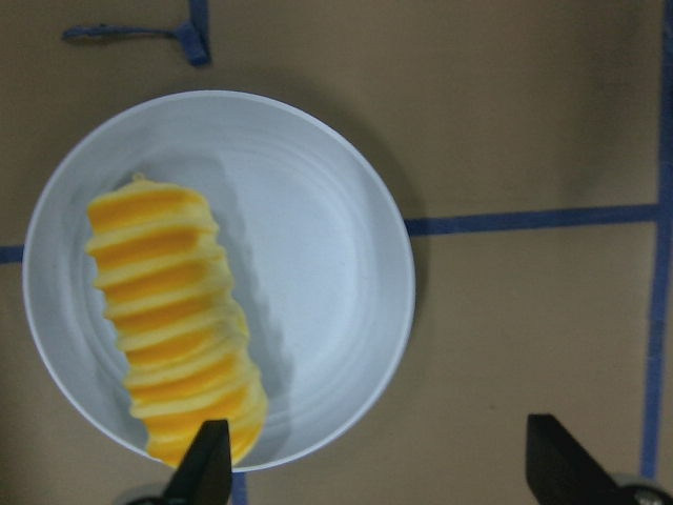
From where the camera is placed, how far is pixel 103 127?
23.3 cm

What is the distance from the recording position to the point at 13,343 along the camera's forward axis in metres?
0.28

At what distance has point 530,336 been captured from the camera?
278 millimetres

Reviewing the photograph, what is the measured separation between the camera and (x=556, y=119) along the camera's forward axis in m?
0.26

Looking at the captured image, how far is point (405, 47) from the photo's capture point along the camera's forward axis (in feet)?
0.83

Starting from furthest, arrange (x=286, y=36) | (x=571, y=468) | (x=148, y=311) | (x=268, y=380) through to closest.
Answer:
(x=268, y=380) > (x=286, y=36) > (x=148, y=311) > (x=571, y=468)

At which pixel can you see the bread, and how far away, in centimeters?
(172, 321), 22.9 centimeters

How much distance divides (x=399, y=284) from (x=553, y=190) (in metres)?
0.10

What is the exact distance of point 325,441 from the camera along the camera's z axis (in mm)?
260

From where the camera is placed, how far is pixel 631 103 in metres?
0.26

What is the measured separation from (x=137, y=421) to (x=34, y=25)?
0.713 ft

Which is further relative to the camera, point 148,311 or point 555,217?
point 555,217

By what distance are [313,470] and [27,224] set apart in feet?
0.71

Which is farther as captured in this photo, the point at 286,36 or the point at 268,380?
the point at 268,380

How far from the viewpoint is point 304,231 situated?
269 mm

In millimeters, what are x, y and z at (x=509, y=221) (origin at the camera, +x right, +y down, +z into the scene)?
(93, -17, 267)

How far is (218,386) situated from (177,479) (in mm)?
125

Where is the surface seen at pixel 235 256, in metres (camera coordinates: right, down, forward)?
(-0.057, 0.002, 0.271)

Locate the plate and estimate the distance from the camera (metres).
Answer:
[317, 264], 0.272 metres
